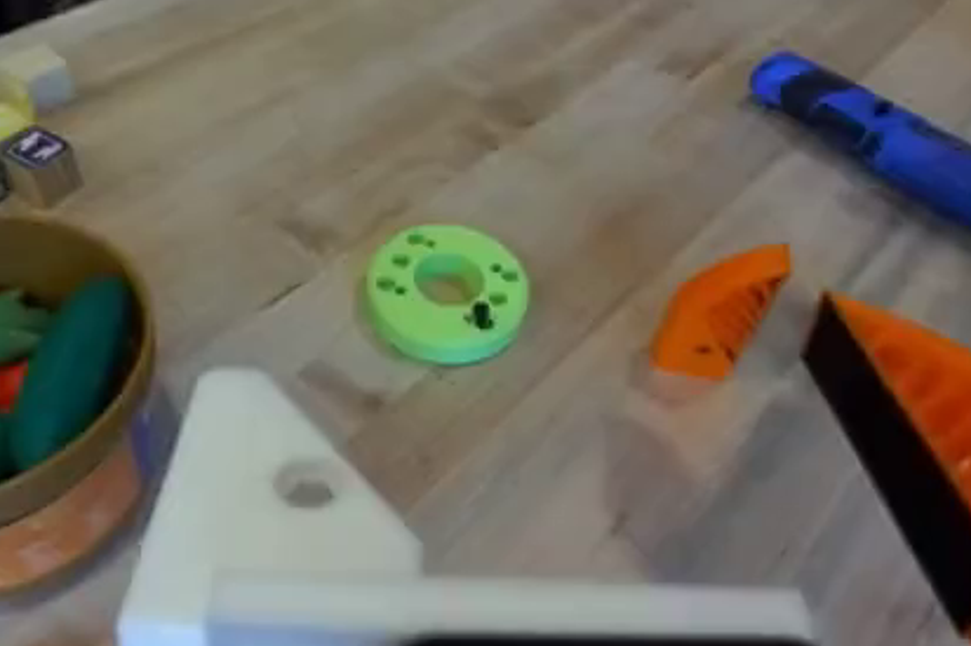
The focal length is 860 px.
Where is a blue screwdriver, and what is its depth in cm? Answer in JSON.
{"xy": [969, 186], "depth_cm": 54.6}
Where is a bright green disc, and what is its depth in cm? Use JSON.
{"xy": [447, 280], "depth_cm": 49.2}
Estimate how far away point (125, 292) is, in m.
0.35
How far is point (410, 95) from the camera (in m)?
0.62
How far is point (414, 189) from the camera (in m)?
0.55
